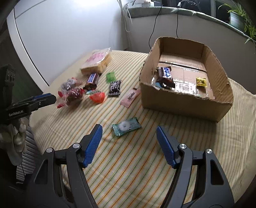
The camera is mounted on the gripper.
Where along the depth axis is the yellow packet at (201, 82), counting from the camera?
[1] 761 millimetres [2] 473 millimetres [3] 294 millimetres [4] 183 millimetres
4
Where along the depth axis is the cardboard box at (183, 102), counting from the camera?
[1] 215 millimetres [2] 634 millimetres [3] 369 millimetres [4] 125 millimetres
4
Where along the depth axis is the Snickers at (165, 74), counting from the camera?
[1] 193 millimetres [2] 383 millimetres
1
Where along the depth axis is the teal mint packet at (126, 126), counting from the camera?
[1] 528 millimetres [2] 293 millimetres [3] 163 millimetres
3
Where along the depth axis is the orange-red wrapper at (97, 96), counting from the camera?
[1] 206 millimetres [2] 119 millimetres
1
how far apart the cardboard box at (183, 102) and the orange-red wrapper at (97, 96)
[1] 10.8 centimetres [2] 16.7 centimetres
2
